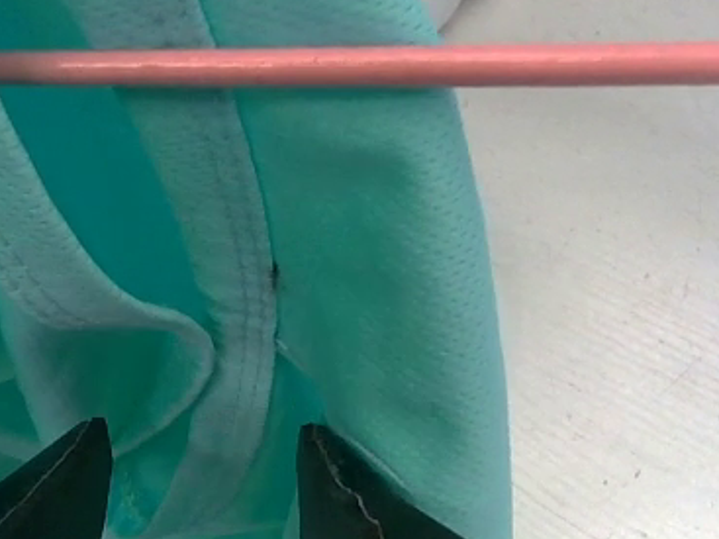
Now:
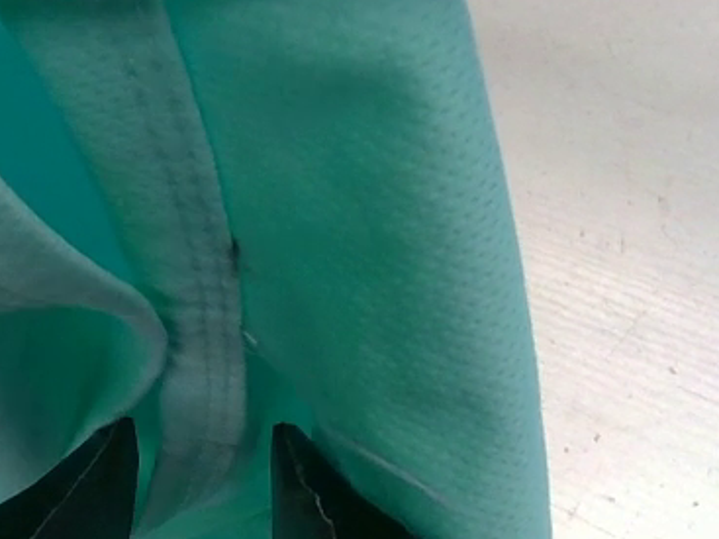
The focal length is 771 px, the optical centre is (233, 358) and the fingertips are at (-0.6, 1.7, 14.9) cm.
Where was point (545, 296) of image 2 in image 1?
[602, 333]
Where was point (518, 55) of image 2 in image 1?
[602, 98]
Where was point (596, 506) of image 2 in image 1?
out of view
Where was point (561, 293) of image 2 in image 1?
[618, 331]
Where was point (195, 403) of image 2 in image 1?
[227, 401]
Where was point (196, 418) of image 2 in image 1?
[225, 415]
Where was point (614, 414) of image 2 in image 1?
[657, 453]
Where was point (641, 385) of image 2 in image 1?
[688, 428]
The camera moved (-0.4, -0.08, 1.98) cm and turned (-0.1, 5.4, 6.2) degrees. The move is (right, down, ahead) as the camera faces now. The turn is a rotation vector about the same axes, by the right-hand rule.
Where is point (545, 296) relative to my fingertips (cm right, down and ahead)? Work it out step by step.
Match in image 1: (602, 333)
Lens distortion: small
Without the rotation = (602, 333) rotated by (0.1, -5.4, -6.2) degrees = (512, 298)
Disparity in x = 512 − 545 = -33 px
Pixels from centre = 512 − 233 = 279 px
Depth = (focal length × move right − pixels from centre × move ahead) ÷ disparity = (771 × (-0.4) − 279 × 1.98) ÷ (-33) = (-308.4 − 552.42) ÷ (-33) = -860.82 ÷ (-33) = 26.1 cm
Right of the camera = (x − centre x) × depth ÷ focal length = (545 − 233) × 26.1 ÷ 771 = 10.6 cm
Down from the camera = (y − centre y) × depth ÷ focal length = (296 − 358) × 26.1 ÷ 771 = -2.1 cm
From the fingertips = (right, down, depth) − fingertips = (10.6, -2.1, 26.1) − (-0.6, 1.7, 14.9) = (11.2, -3.8, 11.2) cm
Would closing now pinch that exact spot? no
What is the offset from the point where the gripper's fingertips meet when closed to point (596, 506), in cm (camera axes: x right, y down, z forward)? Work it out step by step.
Match in image 1: out of view, so can't triangulate
Depth ≈ 24.8 cm
Right of the camera = (x − centre x) × depth ÷ focal length = (596 − 233) × 24.8 ÷ 771 = 11.7 cm
Down from the camera = (y − centre y) × depth ÷ focal length = (506 − 358) × 24.8 ÷ 771 = 4.8 cm
From the fingertips = (right, down, depth) − fingertips = (11.7, 4.8, 24.8) − (-0.6, 1.7, 14.9) = (12.3, 3.1, 9.9) cm
Would closing now pinch that exact spot? no
